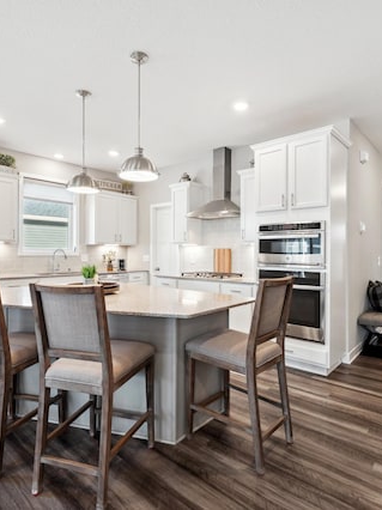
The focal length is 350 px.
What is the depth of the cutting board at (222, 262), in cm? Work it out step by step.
Endpoints: (222, 248), (222, 273)
Real size ~ 38.7 cm
Apparent size = 273 - 248 = 25 px
Distance = focal length * real size / apparent size = 350 * 38.7 / 25 = 541.8 cm
